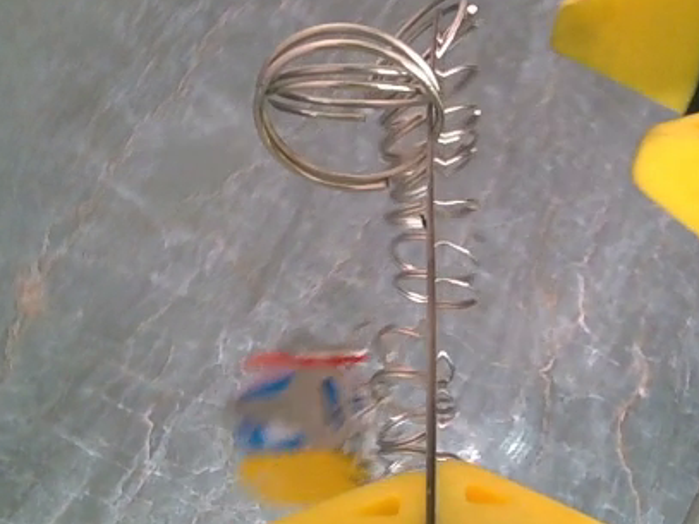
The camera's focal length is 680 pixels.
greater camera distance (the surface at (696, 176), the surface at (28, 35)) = the surface at (28, 35)
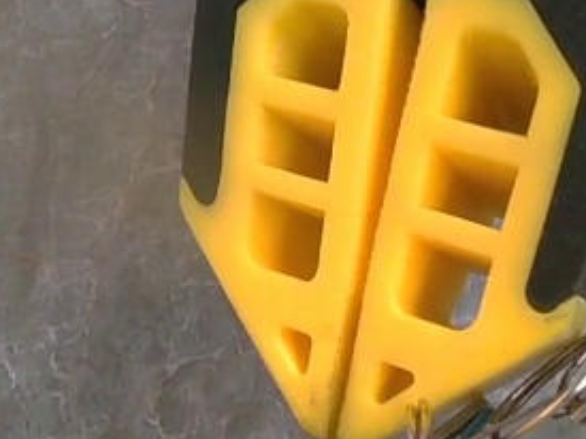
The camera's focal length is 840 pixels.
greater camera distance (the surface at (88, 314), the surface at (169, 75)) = the surface at (169, 75)
